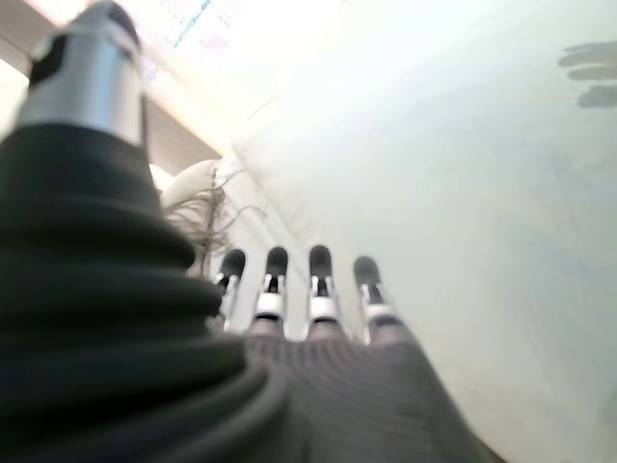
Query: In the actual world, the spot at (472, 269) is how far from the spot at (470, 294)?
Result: 27 millimeters
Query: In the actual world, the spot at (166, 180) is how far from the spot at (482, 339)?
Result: 3063 millimeters
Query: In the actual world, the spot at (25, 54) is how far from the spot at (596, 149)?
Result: 3361 millimeters
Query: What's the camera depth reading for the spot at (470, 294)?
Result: 299 millimeters
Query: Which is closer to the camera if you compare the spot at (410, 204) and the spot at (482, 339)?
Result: the spot at (482, 339)
